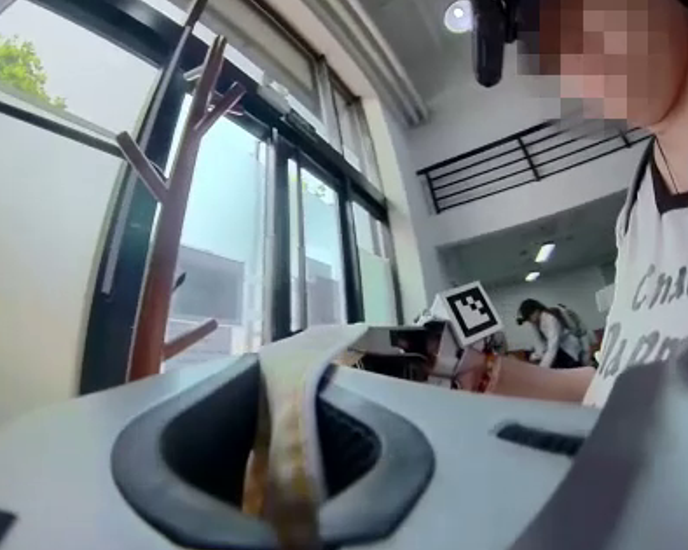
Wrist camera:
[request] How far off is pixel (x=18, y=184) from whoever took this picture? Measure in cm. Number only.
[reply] 38.3
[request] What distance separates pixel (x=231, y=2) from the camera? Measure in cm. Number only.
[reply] 161.9
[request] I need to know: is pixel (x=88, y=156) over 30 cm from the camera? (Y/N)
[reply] Y
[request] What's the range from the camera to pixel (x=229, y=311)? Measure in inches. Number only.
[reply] 42.8
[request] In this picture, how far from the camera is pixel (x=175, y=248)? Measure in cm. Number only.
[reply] 24.2
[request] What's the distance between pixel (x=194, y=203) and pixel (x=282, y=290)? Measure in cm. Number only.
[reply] 63.0
